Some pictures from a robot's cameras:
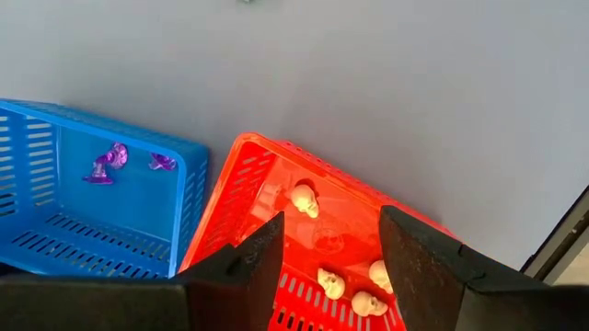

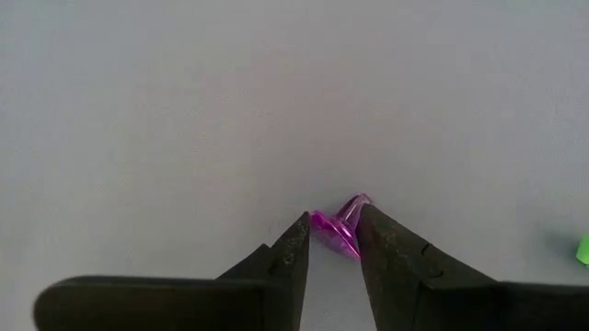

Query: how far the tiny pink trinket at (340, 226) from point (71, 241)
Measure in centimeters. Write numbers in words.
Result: Nine centimetres
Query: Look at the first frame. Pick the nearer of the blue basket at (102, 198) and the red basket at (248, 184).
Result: The red basket
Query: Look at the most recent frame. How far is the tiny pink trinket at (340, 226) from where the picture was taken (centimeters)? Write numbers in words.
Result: Nine centimetres
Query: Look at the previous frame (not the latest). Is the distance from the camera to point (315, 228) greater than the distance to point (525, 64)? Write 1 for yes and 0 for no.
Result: 1
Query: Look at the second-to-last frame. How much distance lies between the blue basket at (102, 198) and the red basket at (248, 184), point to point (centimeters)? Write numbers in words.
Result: Fourteen centimetres
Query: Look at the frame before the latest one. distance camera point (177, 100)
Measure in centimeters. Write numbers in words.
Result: Twenty-one centimetres
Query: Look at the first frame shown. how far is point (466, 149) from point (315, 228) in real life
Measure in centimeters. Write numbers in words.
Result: Eleven centimetres
